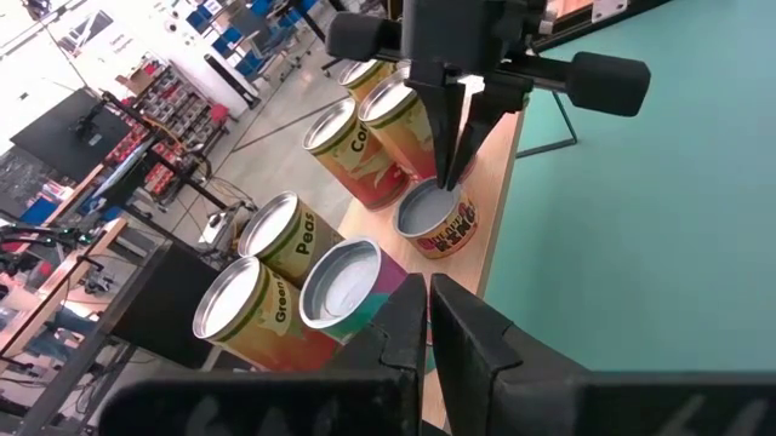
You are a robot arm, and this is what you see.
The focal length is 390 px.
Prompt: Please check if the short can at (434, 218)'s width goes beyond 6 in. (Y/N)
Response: N

